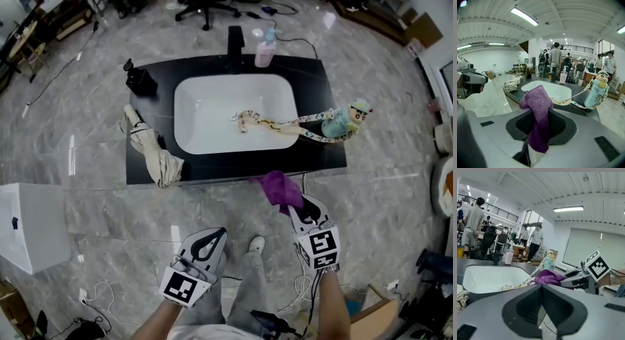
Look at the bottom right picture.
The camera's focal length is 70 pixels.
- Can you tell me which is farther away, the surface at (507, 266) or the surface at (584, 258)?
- the surface at (584, 258)
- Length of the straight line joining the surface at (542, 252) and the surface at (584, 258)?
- around 2.58 m
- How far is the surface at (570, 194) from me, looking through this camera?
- around 1.69 m
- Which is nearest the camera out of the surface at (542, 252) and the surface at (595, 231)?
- the surface at (595, 231)
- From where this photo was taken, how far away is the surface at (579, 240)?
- around 3.56 m
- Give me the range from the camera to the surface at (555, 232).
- around 4.41 m
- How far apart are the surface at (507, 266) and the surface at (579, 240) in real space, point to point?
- around 3.94 m
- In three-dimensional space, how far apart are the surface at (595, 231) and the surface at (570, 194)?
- around 2.36 m
